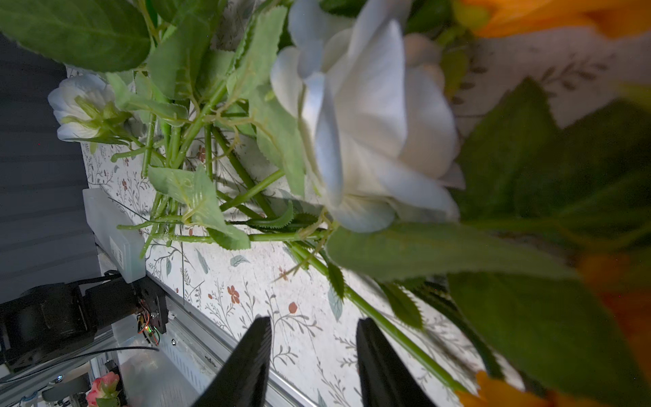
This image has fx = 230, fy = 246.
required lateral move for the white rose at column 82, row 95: Left.
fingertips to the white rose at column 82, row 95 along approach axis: 22.2 cm.
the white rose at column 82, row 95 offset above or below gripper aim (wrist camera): Up by 7.0 cm.
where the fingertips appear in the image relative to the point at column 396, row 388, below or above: Above.
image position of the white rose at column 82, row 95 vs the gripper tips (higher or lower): Higher.
